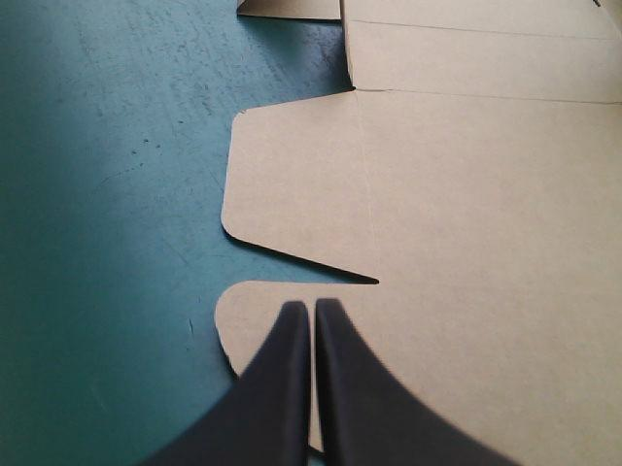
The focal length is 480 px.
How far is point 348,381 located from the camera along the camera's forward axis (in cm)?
8.0

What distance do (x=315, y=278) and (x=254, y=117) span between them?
5.78 inches

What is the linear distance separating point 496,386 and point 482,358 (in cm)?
1.6

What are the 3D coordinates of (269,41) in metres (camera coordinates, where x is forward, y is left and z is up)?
(0.437, 0.034, 0.153)

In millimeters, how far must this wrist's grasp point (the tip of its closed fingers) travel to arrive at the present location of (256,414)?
50

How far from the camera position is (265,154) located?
35.0cm

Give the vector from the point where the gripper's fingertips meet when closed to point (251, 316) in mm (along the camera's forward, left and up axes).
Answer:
(152, 33, -29)

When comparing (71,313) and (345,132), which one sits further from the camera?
(345,132)

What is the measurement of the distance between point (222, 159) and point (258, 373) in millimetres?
272

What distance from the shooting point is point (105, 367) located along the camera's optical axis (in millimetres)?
248

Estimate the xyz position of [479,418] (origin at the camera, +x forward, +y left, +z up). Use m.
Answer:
(0.249, -0.088, -0.108)

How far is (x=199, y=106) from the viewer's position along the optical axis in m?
0.375

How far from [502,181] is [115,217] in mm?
270

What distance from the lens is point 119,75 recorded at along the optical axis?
389 millimetres

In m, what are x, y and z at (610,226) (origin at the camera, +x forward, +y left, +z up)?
(0.336, -0.210, -0.012)

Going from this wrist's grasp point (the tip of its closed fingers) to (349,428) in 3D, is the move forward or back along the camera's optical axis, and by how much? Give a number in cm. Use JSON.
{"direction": "back", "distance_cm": 5.4}

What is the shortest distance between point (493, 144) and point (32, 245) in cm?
32.9

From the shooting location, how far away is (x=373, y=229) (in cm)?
31.7

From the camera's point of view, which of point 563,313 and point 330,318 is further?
point 563,313

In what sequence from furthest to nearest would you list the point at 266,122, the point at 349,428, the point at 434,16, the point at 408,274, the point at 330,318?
the point at 434,16 > the point at 266,122 > the point at 408,274 > the point at 330,318 > the point at 349,428

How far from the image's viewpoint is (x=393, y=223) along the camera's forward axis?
321mm

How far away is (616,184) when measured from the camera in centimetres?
36.2

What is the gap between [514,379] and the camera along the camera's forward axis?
0.263m

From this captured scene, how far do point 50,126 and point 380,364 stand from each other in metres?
0.340

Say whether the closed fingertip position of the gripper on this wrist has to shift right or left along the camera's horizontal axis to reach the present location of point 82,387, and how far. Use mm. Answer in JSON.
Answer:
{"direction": "left", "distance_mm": 113}

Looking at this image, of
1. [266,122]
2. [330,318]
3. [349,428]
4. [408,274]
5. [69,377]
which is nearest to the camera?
[349,428]

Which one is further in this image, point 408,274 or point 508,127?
point 508,127
